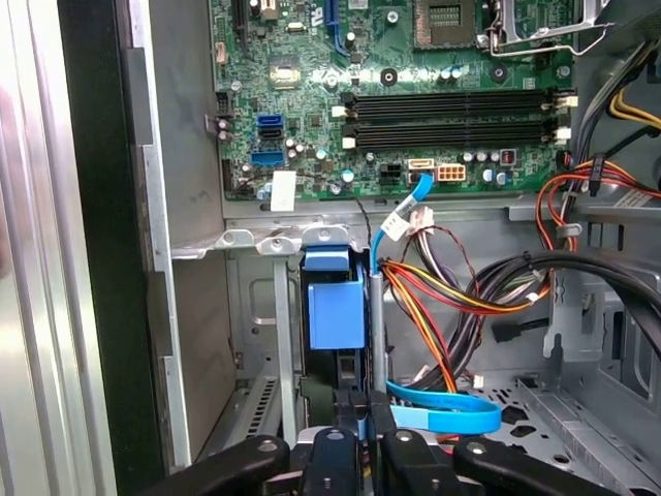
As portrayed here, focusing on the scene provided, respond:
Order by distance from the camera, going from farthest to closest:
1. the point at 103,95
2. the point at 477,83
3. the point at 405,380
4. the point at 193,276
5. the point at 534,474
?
the point at 405,380
the point at 477,83
the point at 193,276
the point at 103,95
the point at 534,474

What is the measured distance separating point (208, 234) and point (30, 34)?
0.682ft

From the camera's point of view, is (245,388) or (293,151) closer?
(293,151)

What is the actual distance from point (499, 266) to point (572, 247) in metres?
0.052

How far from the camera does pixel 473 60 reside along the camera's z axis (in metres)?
0.278

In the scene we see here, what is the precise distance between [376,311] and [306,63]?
0.195m

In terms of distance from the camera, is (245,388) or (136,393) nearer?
(136,393)

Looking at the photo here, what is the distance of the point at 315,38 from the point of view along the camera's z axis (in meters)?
0.279

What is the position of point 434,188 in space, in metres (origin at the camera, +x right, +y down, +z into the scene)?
(0.074, -0.046, 0.290)

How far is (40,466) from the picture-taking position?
0.346 meters

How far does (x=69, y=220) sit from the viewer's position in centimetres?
31.9

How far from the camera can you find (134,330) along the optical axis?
0.144 metres

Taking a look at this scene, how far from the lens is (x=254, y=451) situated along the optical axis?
0.104 metres

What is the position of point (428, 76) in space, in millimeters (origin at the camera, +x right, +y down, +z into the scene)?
(67, -122, 280)

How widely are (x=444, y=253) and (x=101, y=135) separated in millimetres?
239

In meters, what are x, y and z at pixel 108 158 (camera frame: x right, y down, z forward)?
(-0.075, -0.032, 0.136)

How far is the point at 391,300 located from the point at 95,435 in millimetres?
275

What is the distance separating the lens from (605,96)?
26.6 cm

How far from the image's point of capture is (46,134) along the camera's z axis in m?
0.310

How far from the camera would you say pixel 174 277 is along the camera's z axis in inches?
5.93

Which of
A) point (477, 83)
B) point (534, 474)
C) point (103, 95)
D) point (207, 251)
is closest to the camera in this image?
point (534, 474)

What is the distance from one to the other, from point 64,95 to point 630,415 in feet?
1.439

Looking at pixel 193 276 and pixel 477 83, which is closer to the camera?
pixel 193 276
